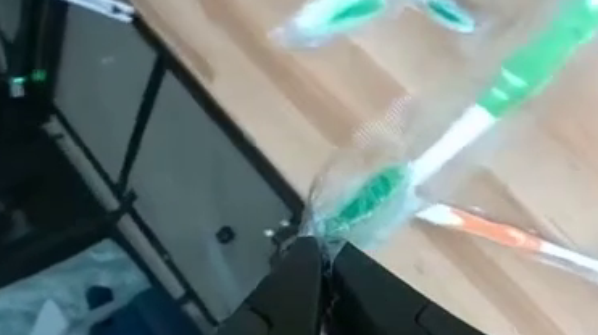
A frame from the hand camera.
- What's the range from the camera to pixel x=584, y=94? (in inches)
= 11.3
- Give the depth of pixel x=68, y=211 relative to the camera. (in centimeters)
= 244.4
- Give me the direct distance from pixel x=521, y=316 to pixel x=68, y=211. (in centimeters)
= 243.6
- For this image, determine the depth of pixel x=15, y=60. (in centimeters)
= 68.5
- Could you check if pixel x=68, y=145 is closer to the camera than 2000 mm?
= No
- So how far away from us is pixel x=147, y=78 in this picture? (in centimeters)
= 198.7
